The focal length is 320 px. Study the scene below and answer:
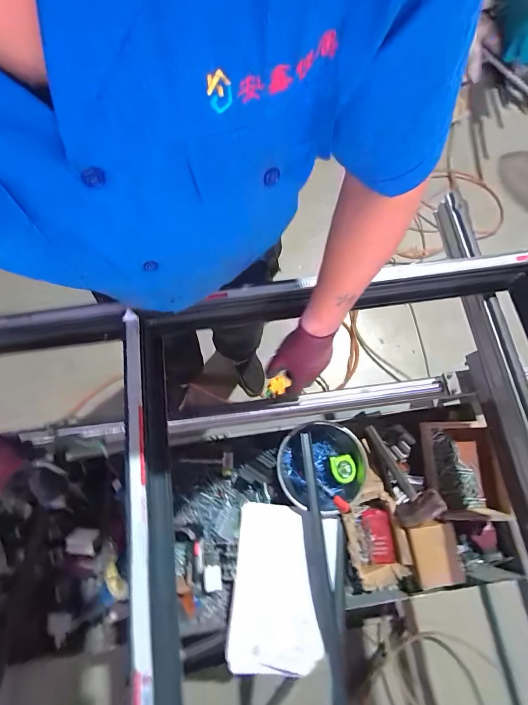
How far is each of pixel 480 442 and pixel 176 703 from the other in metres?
0.79

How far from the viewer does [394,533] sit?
2.508 feet

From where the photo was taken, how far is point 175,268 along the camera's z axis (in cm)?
35.5

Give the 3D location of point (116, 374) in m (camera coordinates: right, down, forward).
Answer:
(-0.682, 0.103, 1.497)

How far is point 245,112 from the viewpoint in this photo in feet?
0.70

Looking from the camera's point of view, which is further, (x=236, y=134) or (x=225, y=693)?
(x=225, y=693)

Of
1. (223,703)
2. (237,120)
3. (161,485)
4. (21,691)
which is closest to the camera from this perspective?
(237,120)

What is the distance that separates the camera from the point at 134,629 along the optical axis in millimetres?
408

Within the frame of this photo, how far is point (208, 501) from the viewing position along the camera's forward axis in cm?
81.6

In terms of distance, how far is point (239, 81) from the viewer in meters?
0.20

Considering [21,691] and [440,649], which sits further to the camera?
[440,649]

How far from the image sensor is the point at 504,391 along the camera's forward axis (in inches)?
24.32

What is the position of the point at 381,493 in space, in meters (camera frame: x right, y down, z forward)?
(0.280, 0.337, 0.771)

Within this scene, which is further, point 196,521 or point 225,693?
point 225,693

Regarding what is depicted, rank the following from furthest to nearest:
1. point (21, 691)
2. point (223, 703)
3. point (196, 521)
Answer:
point (223, 703) > point (21, 691) > point (196, 521)

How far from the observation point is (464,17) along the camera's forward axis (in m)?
0.21

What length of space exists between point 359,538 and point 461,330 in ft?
3.44

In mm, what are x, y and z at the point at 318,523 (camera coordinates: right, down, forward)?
(123, 386, 729)

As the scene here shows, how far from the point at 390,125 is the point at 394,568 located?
33.78 inches

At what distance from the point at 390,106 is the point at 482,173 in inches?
98.32

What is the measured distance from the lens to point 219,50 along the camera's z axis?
0.602 feet

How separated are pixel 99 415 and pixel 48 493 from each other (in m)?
0.77
